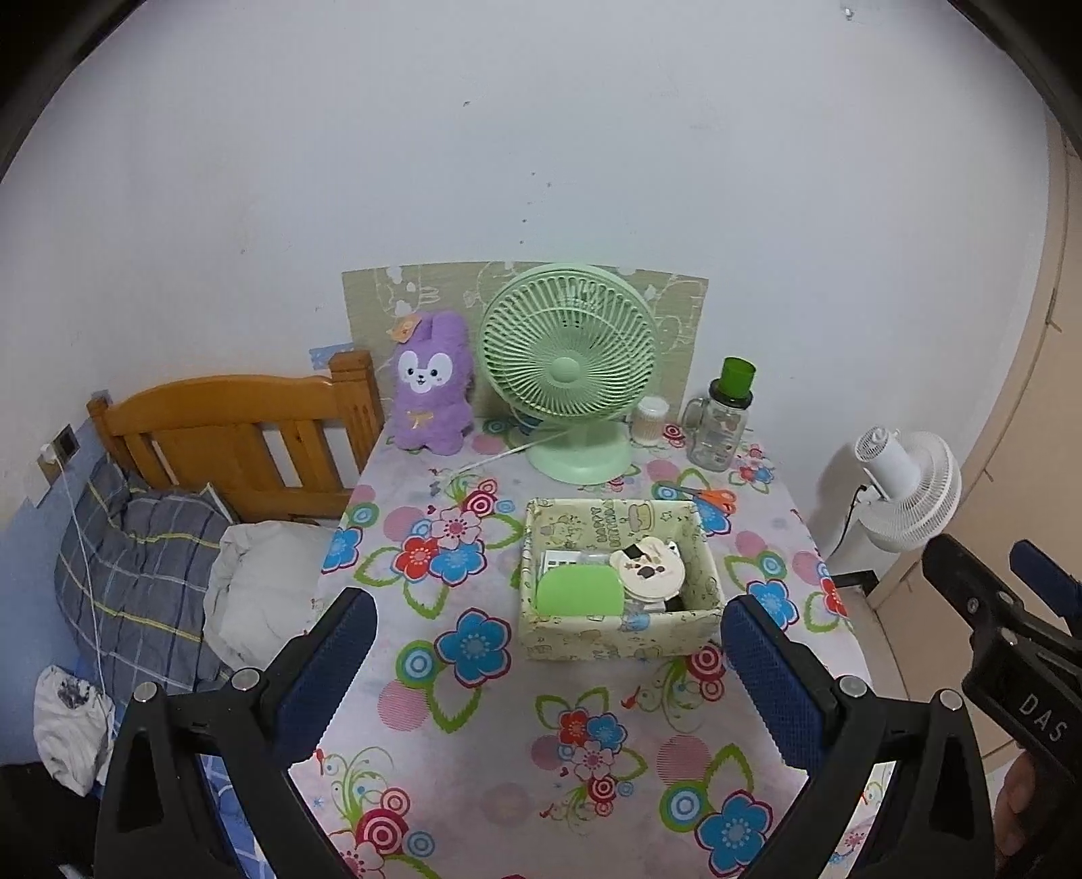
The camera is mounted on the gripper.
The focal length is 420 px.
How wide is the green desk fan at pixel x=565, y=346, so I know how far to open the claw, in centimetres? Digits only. 21.5
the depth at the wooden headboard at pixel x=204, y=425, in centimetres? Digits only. 70.1
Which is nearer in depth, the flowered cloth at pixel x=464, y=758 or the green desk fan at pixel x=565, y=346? flowered cloth
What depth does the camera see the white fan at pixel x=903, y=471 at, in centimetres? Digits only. 63.7
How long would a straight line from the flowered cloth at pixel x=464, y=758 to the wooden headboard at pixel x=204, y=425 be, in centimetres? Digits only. 87.4
